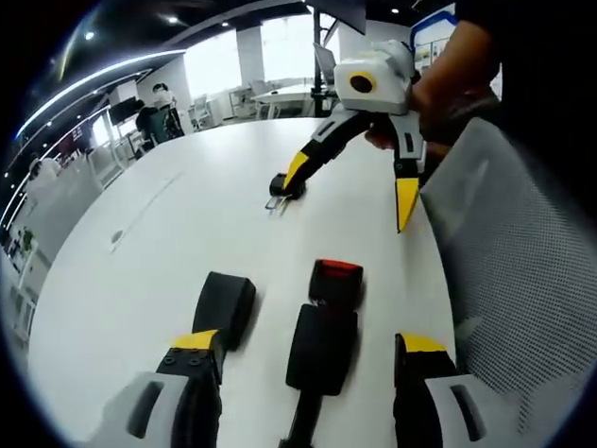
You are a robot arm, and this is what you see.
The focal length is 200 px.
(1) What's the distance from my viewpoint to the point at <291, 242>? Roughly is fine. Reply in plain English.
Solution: The z-distance from the camera to the point at <291, 242> is 25 cm.
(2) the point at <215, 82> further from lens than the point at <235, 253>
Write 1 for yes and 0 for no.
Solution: 1
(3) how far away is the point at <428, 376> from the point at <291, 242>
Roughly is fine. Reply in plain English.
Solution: As the crow flies, the point at <291, 242> to the point at <428, 376> is 21 cm.
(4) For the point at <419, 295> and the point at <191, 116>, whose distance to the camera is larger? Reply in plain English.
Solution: Seen from the camera, of the point at <419, 295> and the point at <191, 116> the further one is the point at <191, 116>.
